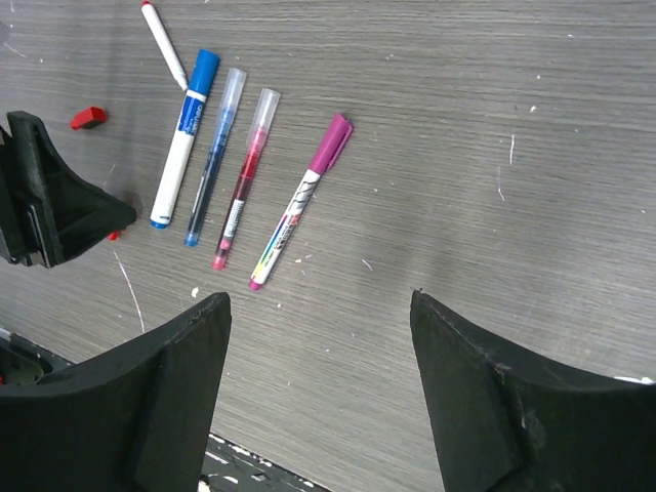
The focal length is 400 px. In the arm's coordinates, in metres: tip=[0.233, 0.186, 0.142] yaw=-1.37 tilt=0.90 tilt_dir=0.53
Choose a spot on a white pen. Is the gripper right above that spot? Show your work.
White pen: pixel (178, 77)
Spot straight below the gripper: (393, 270)
Offset right in the image ≈ -0.168 m
Offset up in the image ≈ 0.148 m
Image right, in the arm's axes = (cos(yaw), sin(yaw)) = (cos(-1.37), sin(-1.37)) = (0.199, -0.980)
Image up, in the arm's axes = (-sin(yaw), cos(yaw)) = (0.980, 0.199)
Move = offset right × image right + offset up × image up = -0.168 × (0.199, -0.980) + 0.148 × (0.980, 0.199) = (0.112, 0.194) m
Target = tip + move = (0.233, 0.186) + (0.112, 0.194) = (0.345, 0.380) m
Length of the move = √(0.112² + 0.194²) = 0.224 m
Lined up (within 0.02 m)? 0.224 ≥ 0.02, so no
